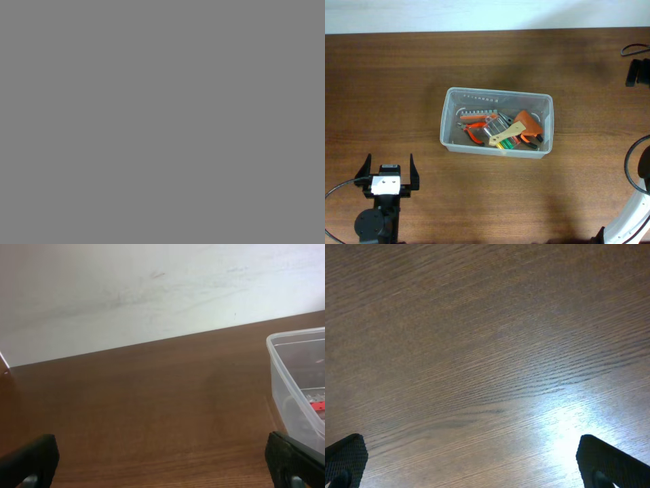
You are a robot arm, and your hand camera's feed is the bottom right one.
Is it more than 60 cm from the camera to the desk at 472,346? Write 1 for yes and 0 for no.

0

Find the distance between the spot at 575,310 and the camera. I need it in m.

about 0.247 m

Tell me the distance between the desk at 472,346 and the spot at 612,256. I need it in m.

about 0.173 m

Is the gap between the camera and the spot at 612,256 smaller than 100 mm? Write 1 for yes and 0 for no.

0

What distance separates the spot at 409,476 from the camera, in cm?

about 28.2 cm

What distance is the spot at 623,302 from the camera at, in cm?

about 24.9 cm

